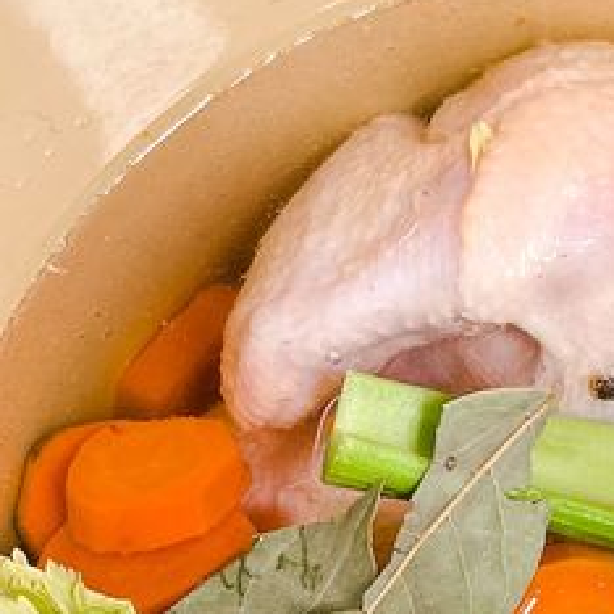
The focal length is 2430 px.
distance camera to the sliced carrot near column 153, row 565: 20 inches.
